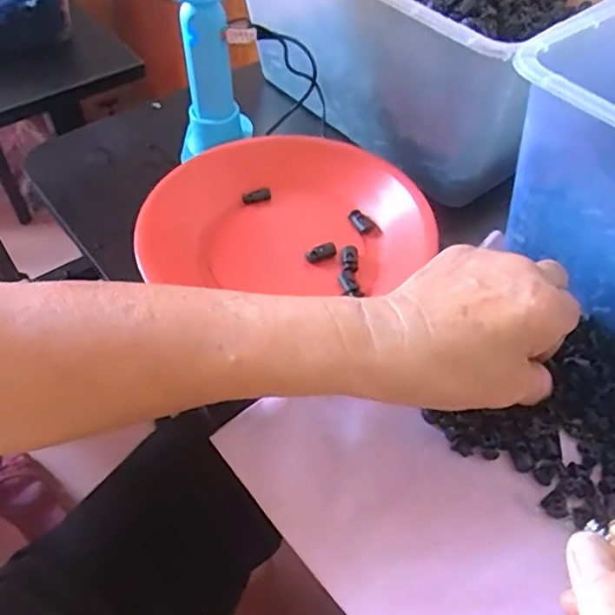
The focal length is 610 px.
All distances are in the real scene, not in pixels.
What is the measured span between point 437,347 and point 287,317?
0.226 ft

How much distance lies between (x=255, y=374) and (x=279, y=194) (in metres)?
0.22

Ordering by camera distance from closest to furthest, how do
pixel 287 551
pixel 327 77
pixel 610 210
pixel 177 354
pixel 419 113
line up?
pixel 177 354 → pixel 610 210 → pixel 419 113 → pixel 327 77 → pixel 287 551

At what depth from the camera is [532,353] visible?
28.7cm

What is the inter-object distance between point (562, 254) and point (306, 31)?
0.27 metres

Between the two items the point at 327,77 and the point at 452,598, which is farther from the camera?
the point at 327,77

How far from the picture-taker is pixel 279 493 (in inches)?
12.23

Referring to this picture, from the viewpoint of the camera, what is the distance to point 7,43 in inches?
22.40

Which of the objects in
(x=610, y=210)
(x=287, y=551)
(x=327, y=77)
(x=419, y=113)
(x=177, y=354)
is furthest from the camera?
(x=287, y=551)

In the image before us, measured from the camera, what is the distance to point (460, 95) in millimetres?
381

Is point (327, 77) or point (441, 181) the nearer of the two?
point (441, 181)

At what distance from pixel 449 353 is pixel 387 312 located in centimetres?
3.4

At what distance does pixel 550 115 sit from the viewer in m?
0.32

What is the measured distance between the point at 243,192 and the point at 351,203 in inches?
3.20

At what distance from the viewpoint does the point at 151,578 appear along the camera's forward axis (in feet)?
1.81

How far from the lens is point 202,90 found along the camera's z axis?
45.8 centimetres

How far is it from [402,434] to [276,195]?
21.1cm

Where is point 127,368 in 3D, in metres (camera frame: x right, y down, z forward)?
(-0.081, 0.028, 0.274)

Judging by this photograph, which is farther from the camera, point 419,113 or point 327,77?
point 327,77

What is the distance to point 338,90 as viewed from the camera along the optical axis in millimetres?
490

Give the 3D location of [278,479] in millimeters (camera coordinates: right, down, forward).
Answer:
(-15, 89, 315)

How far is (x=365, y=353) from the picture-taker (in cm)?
27.1

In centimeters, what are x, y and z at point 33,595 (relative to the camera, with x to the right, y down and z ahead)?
(-22.3, 23.5, 49.7)
